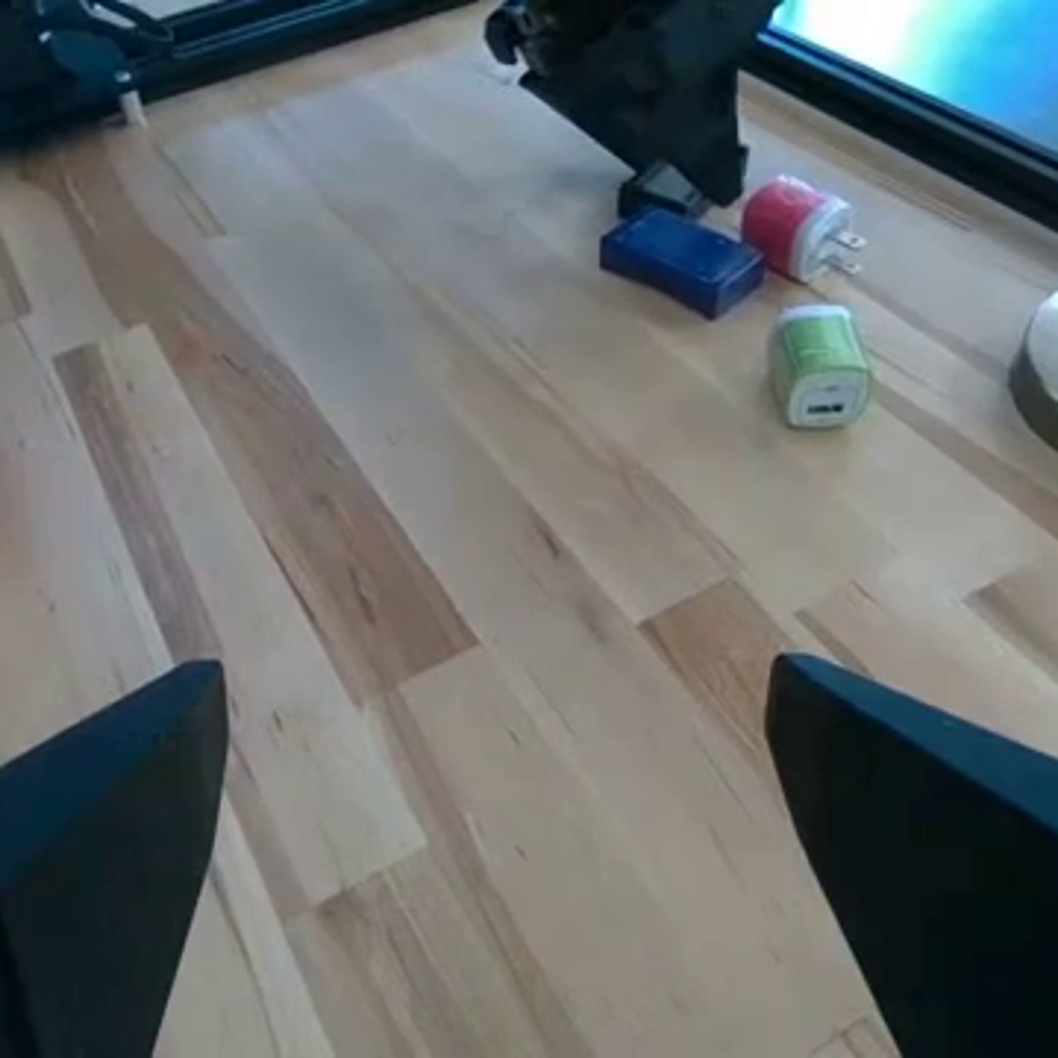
how far away is the blue block located at (659,248) from the camera in this shot
A rough figure will do.
Answer: 0.40 metres
How long is the blue block located at (659,248) at its longest point? A rough figure will do.
Answer: 0.06 metres
